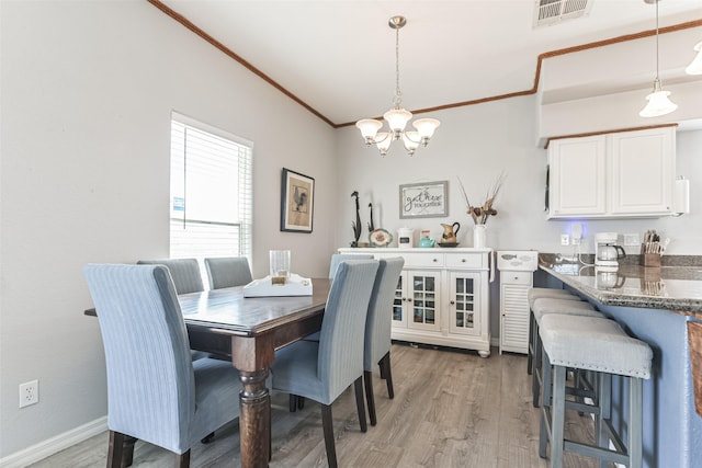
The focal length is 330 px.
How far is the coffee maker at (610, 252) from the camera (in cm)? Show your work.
Endpoints: (610, 232), (610, 271)
Real size ≈ 27.6 cm
Size in the image = 271 − 232 = 39 px
Distance from the camera = focal length × real size ÷ size in the image = 330 × 27.6 ÷ 39 = 233.5 cm
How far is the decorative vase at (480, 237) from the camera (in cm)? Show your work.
Endpoints: (480, 224), (479, 248)
Real size ≈ 25.7 cm
Size in the image = √((480 − 479)² + (248 − 224)²) = 24 px
Distance from the camera = focal length × real size ÷ size in the image = 330 × 25.7 ÷ 24 = 353.4 cm
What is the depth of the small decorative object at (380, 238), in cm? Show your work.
Endpoints: (368, 238), (392, 238)
Real size ≈ 29.7 cm
Size in the image = 392 − 368 = 24 px
Distance from the camera = focal length × real size ÷ size in the image = 330 × 29.7 ÷ 24 = 408.4 cm
